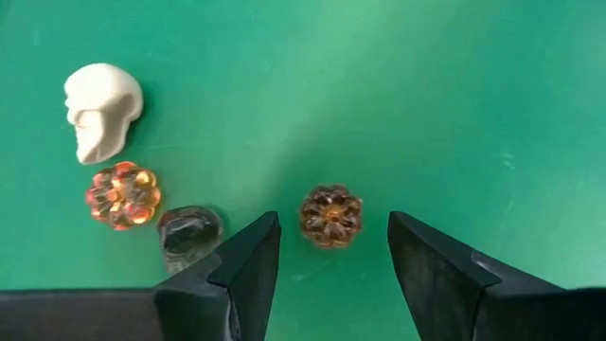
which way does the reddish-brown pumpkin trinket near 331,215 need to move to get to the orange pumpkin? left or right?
left
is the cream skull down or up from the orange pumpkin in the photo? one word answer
up
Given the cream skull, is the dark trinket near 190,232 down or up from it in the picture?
down
